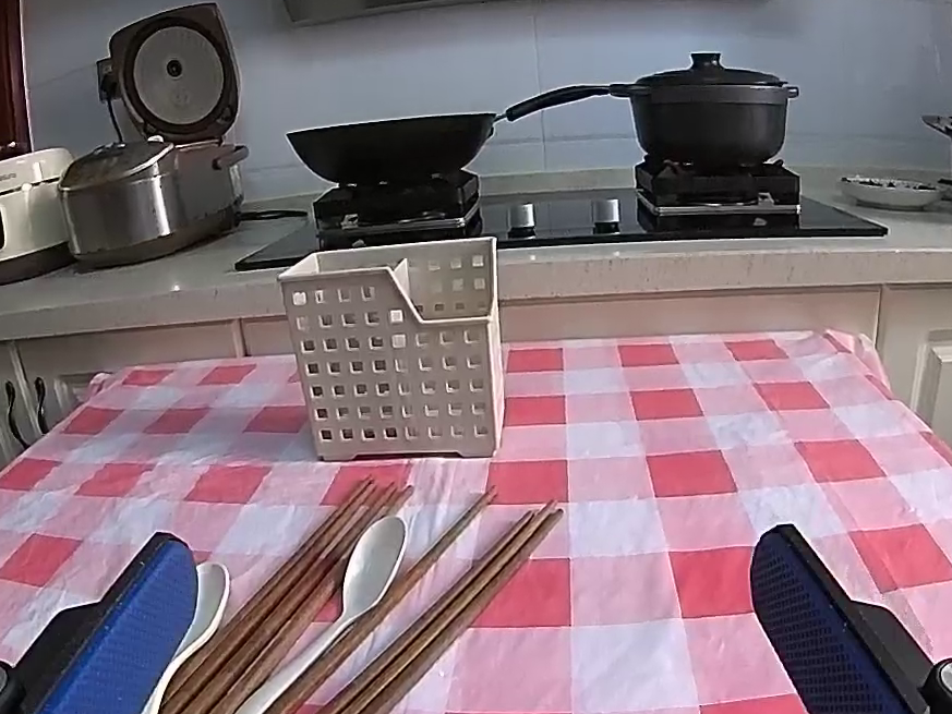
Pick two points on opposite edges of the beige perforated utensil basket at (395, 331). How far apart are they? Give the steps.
True size ≈ 14.7 cm
Opposite edges: (297, 359), (499, 345)
Size in the image = sqrt((499 - 297)^2 + (359 - 345)^2) = 202 px
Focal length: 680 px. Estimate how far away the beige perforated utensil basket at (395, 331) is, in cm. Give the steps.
Distance from the camera = focal length * true size / size in the image = 680 * 14.7 / 202 = 49.5 cm
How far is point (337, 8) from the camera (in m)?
1.066
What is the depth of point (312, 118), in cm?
122.3
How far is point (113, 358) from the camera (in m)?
0.780
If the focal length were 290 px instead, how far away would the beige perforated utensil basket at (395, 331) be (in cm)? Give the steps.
Distance from the camera = focal length * true size / size in the image = 290 * 14.7 / 202 = 21.1 cm
